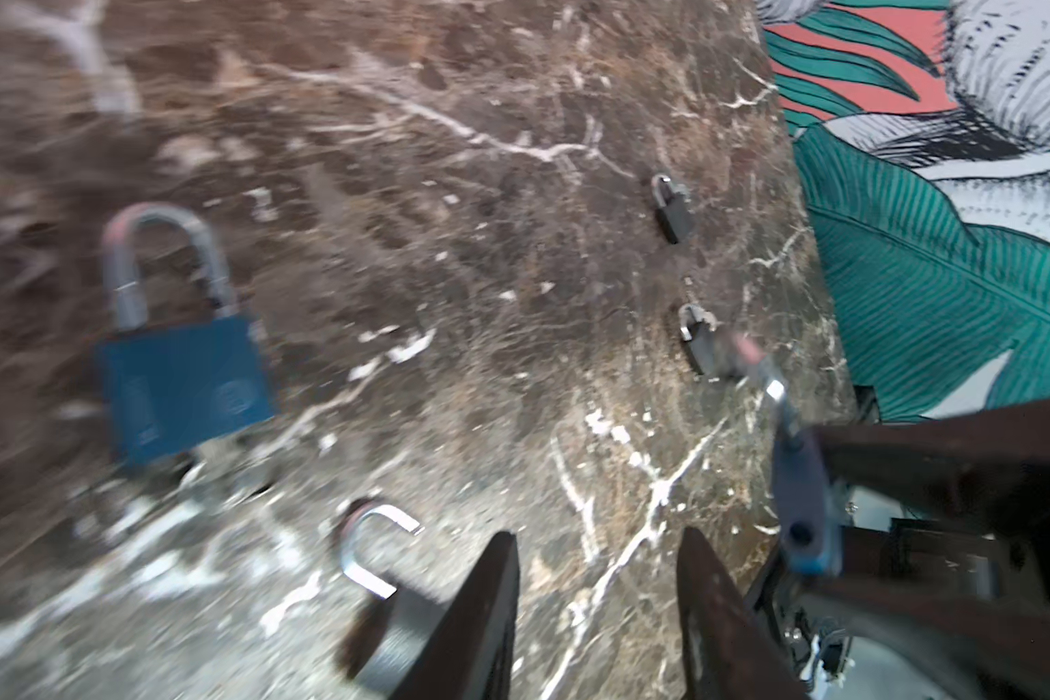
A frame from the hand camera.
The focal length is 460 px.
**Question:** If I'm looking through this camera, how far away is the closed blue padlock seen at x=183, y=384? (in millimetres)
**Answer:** 140 mm

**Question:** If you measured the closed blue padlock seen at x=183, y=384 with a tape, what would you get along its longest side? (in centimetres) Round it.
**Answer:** 8 cm

